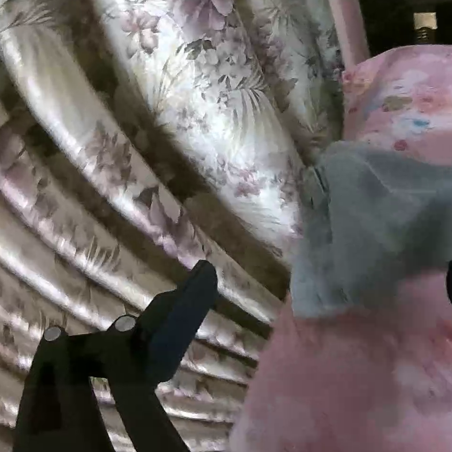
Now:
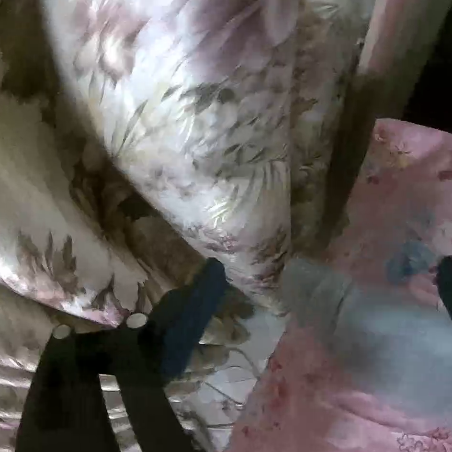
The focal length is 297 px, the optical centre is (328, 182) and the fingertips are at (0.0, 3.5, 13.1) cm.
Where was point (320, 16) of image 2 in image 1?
[267, 17]
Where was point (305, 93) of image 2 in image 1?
[283, 71]
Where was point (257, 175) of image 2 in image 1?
[246, 98]
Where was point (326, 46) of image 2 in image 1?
[283, 37]
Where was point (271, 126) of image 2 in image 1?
[241, 62]
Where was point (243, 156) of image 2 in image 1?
[231, 84]
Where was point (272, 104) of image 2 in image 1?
[237, 48]
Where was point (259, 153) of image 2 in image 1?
[241, 82]
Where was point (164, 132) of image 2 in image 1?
[180, 77]
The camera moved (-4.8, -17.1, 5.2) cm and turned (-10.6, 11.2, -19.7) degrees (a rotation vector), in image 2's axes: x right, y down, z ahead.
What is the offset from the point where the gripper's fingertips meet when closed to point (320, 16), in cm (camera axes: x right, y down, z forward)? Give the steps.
Match in image 1: (267, 17)
Lens distortion: too large to triangulate
Depth: about 26.1 cm
Right of the camera: about -0.8 cm
Down from the camera: about -16.4 cm
From the fingertips = (right, down, depth) - fingertips = (-0.8, -16.4, 26.1) - (0.0, 3.5, 13.1) = (-0.8, -19.9, 13.0) cm
Between the fingers? no
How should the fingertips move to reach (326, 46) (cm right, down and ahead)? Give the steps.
Match in image 1: (283, 37)
Lens distortion: too large to triangulate
Depth: about 30.3 cm
Right of the camera: about -0.2 cm
Down from the camera: about -15.0 cm
From the fingertips = (right, down, depth) - fingertips = (-0.2, -15.0, 30.3) - (0.0, 3.5, 13.1) = (-0.2, -18.5, 17.2) cm
Between the fingers? no
